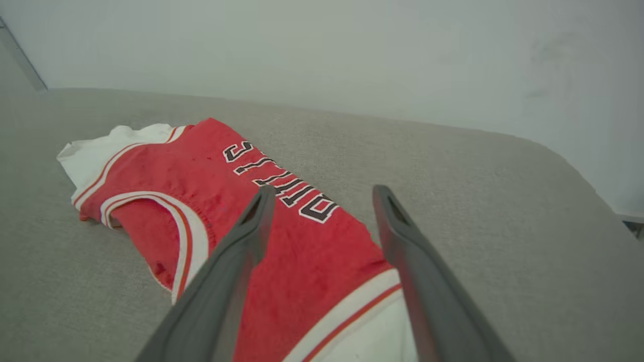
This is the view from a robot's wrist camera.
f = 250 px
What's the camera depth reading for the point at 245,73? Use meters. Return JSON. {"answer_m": 0.597}
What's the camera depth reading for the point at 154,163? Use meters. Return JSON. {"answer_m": 0.249}
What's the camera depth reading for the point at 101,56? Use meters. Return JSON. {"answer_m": 0.640}
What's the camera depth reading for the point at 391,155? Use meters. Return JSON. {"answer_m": 0.335}
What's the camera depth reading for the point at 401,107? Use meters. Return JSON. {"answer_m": 0.583}
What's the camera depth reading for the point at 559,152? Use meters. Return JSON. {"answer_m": 0.574}
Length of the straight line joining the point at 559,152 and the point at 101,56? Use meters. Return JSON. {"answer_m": 1.213}
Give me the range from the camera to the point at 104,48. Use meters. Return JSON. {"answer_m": 0.623}
